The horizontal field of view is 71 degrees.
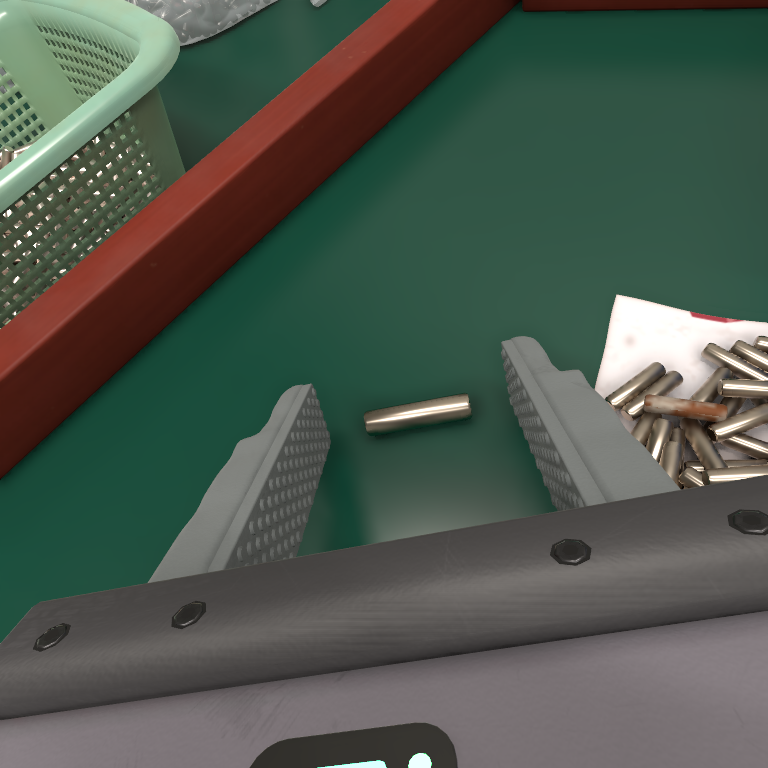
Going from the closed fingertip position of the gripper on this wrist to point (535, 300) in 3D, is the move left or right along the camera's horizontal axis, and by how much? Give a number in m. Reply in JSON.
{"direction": "right", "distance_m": 0.053}

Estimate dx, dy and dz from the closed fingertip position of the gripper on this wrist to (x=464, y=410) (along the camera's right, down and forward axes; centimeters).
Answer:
(2.0, 0.6, 0.9)

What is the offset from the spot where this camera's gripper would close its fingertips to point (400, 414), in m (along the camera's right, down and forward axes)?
(-0.004, 0.008, 0.013)

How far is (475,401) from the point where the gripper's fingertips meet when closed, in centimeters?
3.2

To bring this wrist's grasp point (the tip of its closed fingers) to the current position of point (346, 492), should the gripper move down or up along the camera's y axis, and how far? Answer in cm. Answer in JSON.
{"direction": "down", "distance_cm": 3.7}

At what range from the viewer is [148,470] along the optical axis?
22.3 centimetres

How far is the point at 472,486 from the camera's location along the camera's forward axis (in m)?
0.190

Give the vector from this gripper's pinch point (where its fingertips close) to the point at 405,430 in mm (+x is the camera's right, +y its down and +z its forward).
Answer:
(-1, 14, 20)

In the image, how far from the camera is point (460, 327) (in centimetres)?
22.3

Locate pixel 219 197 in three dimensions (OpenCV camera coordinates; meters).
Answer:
(-0.075, -0.085, 0.244)

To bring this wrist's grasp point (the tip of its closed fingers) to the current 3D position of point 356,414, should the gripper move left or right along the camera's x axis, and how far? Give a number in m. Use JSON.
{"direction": "left", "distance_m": 0.021}

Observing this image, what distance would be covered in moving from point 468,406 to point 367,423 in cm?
3.8

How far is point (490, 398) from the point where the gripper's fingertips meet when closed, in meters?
0.036

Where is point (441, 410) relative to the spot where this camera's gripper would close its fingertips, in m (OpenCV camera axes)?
(0.011, 0.006, 0.011)

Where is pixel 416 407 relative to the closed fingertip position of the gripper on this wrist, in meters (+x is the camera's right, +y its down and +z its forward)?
(0.002, 0.005, 0.013)

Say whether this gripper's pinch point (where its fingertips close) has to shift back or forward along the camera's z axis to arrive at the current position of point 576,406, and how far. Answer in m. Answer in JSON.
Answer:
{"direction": "back", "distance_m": 0.065}

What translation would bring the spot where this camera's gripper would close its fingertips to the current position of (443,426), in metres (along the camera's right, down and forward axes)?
(0.013, 0.013, 0.018)

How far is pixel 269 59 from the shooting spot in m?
0.359
